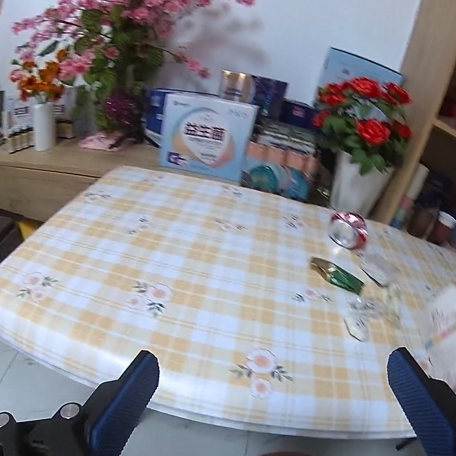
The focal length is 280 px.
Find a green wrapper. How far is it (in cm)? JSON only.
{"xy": [337, 275], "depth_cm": 50.3}
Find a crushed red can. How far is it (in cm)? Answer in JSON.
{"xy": [349, 229], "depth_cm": 59.0}
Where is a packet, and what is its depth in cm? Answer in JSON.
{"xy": [455, 340], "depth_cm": 22.7}
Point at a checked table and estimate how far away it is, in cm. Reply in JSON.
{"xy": [180, 263], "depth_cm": 44.5}
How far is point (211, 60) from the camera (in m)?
0.832
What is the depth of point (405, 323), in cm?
46.5
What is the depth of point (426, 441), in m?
0.070
